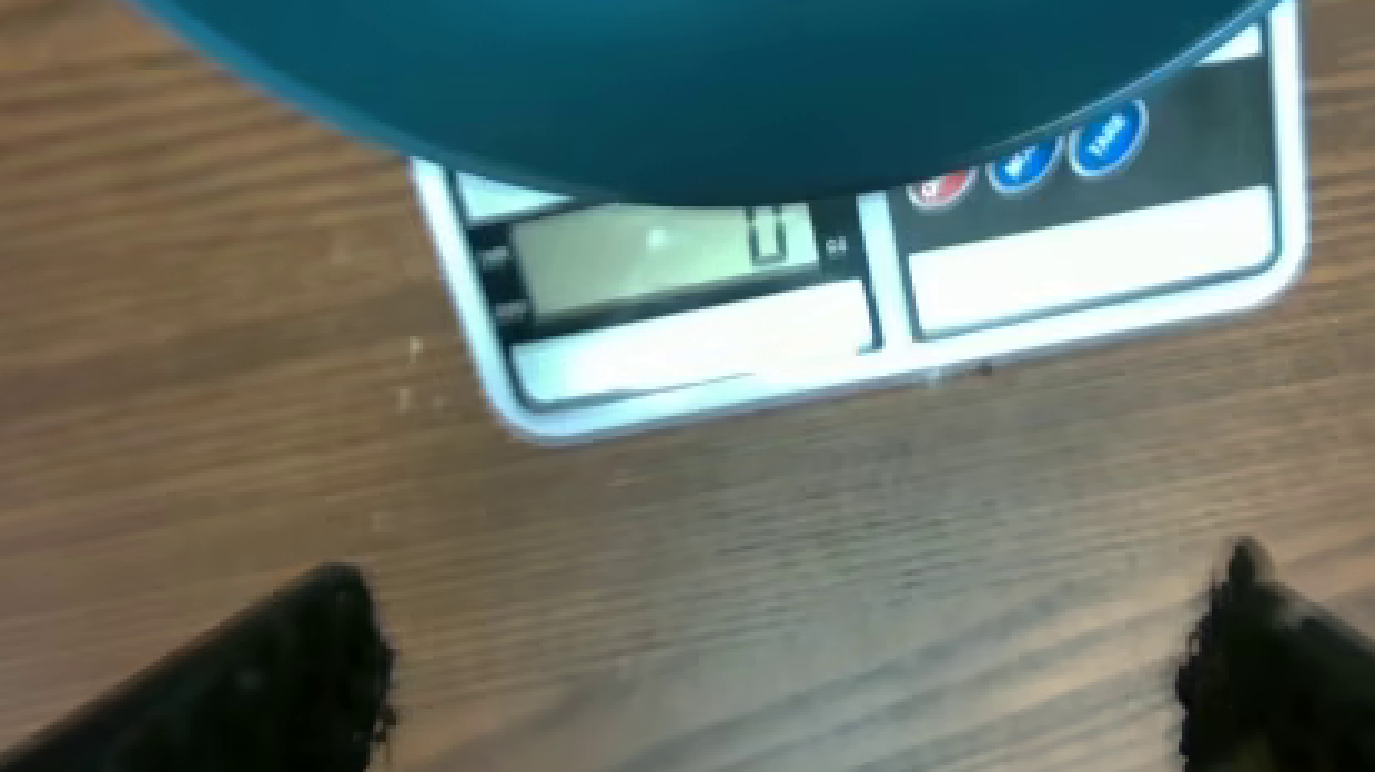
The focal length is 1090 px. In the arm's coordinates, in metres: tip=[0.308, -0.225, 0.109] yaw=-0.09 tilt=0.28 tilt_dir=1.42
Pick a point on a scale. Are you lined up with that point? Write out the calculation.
Scale: pixel (654, 314)
Going straight down, the gripper lands at: (795, 332)
Error right in the image ~ -0.026 m
Error up in the image ~ 0.004 m
Image right, in the arm's axes = (cos(yaw), sin(yaw)) = (cos(-0.09), sin(-0.09)) = (0.996, -0.090)
Image up, in the arm's axes = (-sin(yaw), cos(yaw)) = (0.090, 0.996)
Move = error right * image right + error up * image up = -0.026 * (0.996, -0.090) + 0.004 * (0.090, 0.996) = (-0.026, 0.006) m
Goal = tip + move = (0.308, -0.225) + (-0.026, 0.006) = (0.282, -0.219) m
Distance to move = sqrt((-0.026)**2 + 0.006**2) = 0.027 m
Lined up (within 0.02 m)? 0.027 >= 0.02, so no
